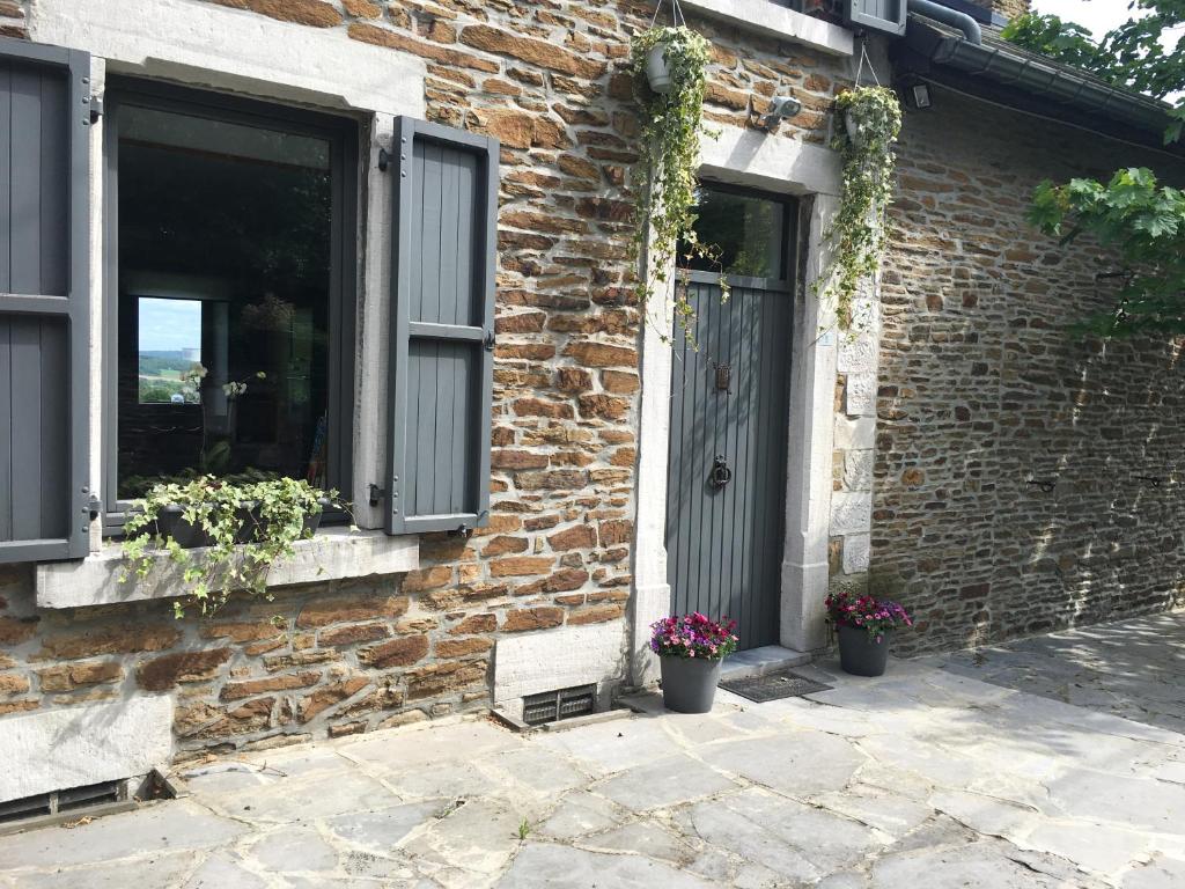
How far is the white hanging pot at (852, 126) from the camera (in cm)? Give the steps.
Edges: (848, 109), (854, 144)
Actual span: about 19.7 cm
Span in the image = sqrt((854 - 848)^2 + (144 - 109)^2) = 36 px
Focal length: about 1000 px
Depth = focal length * actual span / span in the image = 1000 * 19.7 / 36 = 547.2 cm
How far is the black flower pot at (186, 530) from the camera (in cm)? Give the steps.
Edges: (158, 511), (208, 545)
Actual span: about 22.3 cm
Span in the image = sqrt((208 - 158)^2 + (545 - 511)^2) = 60 px
Depth = focal length * actual span / span in the image = 1000 * 22.3 / 60 = 371.7 cm
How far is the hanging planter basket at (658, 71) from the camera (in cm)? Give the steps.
Edges: (659, 42), (662, 94)
Actual span: about 23.5 cm
Span in the image = sqrt((662 - 659)^2 + (94 - 42)^2) = 52 px
Depth = focal length * actual span / span in the image = 1000 * 23.5 / 52 = 451.9 cm
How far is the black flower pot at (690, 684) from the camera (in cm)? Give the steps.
Edges: (660, 684), (718, 684)
Actual span: about 27.6 cm
Span in the image = 718 - 660 = 58 px
Depth = focal length * actual span / span in the image = 1000 * 27.6 / 58 = 475.9 cm
